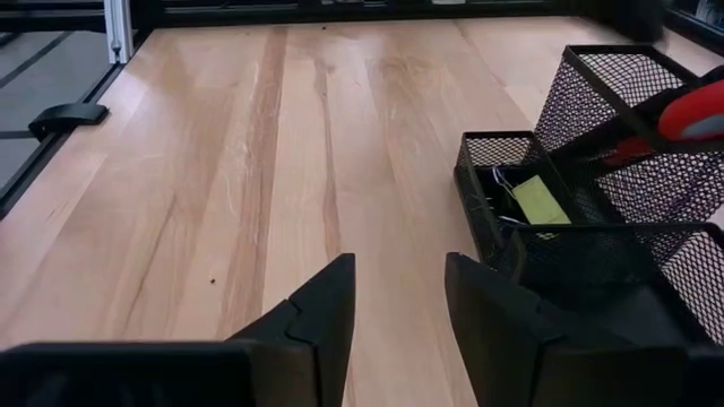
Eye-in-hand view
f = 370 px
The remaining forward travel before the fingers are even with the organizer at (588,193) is 12.1 centimetres.
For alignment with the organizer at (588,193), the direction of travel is right.
